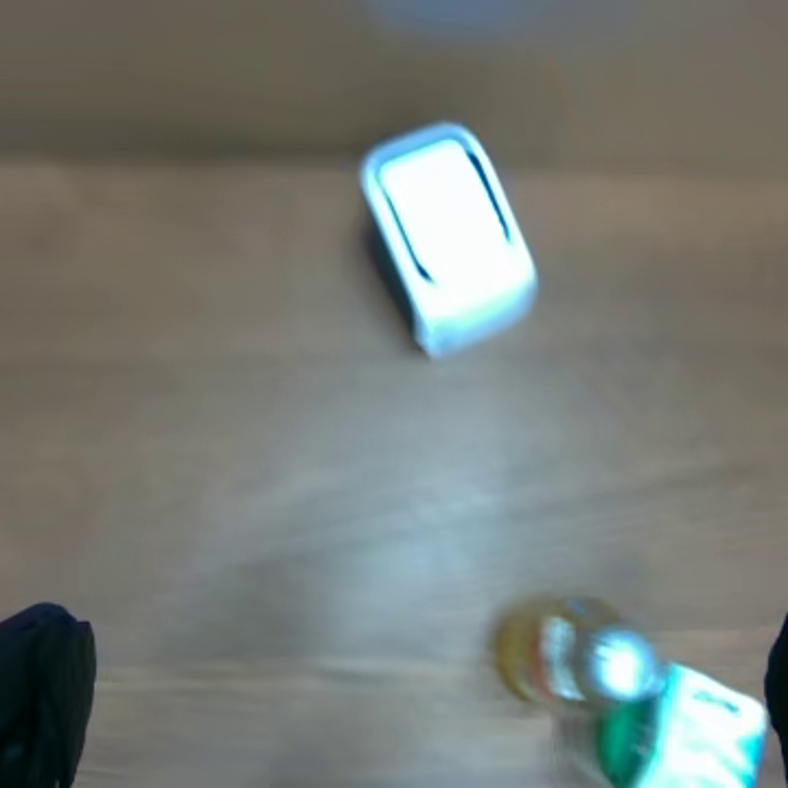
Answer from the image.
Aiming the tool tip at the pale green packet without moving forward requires 13.6 cm right and 24.3 cm down.
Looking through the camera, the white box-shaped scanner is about 47.9 cm away.
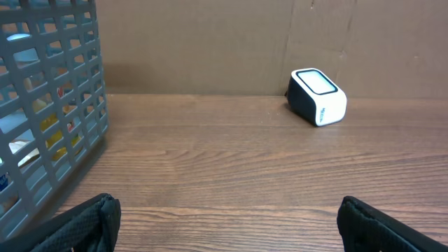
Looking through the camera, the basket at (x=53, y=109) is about 24.3 cm away.
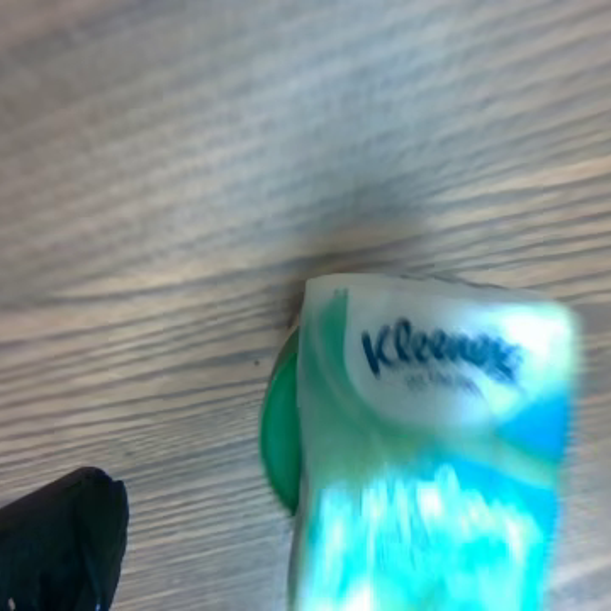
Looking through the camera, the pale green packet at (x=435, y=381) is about 10.0 cm away.
